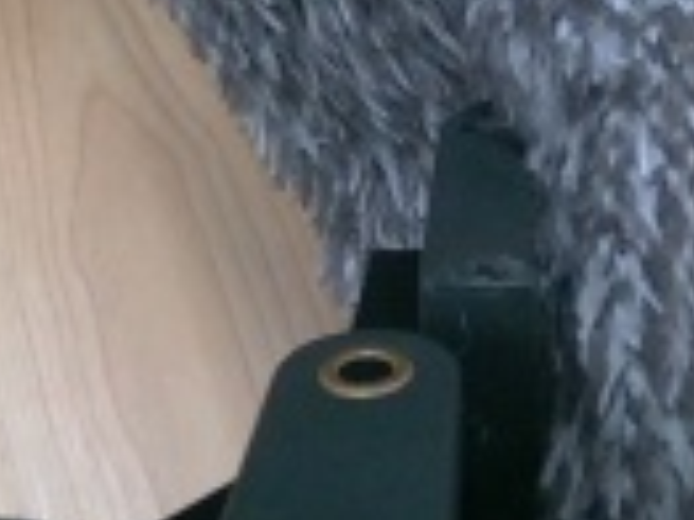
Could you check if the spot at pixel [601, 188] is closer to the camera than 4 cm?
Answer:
No.
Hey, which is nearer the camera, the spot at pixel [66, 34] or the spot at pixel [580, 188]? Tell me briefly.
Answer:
Closer: the spot at pixel [580, 188]
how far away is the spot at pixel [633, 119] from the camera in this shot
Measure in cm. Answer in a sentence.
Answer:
I'd say 8.1 cm.
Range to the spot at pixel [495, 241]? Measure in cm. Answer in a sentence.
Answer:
The depth is 8.1 cm.
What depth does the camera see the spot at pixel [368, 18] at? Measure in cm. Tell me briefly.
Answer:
10.8 cm.
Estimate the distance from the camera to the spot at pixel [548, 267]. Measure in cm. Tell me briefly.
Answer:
Somewhere near 8.2 cm.
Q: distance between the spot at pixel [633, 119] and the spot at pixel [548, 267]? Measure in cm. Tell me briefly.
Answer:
About 1.2 cm.
